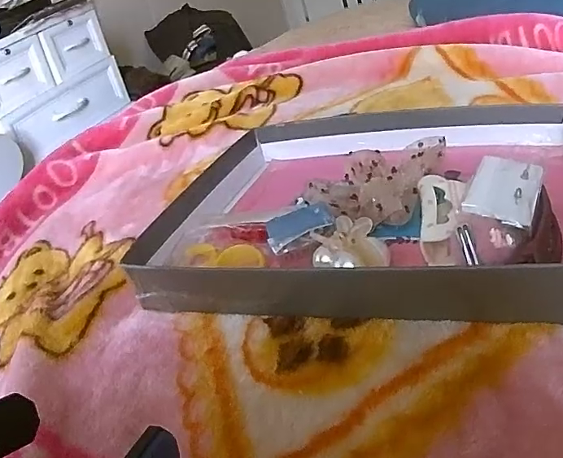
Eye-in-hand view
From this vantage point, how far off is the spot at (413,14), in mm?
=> 1006 mm
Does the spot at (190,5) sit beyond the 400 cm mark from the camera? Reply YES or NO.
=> NO
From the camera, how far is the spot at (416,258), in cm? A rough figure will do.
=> 30 cm
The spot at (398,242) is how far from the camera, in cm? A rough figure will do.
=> 30 cm
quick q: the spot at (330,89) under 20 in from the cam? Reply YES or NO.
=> NO
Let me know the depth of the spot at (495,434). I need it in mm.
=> 182 mm
